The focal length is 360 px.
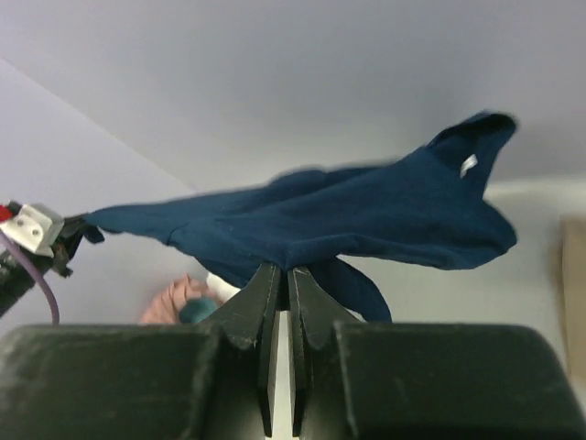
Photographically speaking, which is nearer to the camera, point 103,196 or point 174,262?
point 103,196

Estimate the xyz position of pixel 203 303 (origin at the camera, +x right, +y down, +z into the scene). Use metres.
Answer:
(-0.222, 0.216, 0.915)

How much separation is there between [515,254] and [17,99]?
104.8 cm

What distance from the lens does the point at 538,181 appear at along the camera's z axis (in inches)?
25.25

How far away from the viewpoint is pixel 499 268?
600 millimetres

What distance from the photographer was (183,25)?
57.1 cm

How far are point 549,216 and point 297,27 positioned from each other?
0.51 meters

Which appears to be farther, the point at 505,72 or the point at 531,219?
the point at 531,219

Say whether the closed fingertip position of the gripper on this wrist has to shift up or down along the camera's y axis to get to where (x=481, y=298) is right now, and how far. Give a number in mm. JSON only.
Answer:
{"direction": "down", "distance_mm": 113}

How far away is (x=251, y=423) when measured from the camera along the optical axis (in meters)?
0.06

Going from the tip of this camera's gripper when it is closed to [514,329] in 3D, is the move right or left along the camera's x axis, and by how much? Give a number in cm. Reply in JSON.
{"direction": "right", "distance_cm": 2.4}

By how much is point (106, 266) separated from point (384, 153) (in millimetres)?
725

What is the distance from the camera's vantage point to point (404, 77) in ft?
1.78

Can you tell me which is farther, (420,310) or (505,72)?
(420,310)

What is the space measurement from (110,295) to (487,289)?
850 mm

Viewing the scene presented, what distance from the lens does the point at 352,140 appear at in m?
0.70

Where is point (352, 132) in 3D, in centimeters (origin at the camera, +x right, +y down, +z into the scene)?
(11.7, -16.2, 67.9)

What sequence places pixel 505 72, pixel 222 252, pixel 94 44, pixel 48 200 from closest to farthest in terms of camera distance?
1. pixel 222 252
2. pixel 505 72
3. pixel 94 44
4. pixel 48 200

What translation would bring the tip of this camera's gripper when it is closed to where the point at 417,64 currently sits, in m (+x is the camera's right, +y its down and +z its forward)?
(0.186, -0.242, 0.370)

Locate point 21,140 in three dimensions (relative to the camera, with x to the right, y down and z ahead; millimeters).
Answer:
(-596, -172, 787)

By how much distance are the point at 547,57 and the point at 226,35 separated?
1.483ft

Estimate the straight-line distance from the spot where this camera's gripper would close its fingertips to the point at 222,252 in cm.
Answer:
3.7

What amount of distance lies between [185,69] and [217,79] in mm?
62

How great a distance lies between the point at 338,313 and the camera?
8.6 cm

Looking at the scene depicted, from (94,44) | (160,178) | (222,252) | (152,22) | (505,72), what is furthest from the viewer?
(160,178)

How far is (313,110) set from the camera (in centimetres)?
65.9

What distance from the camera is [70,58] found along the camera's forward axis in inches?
28.28
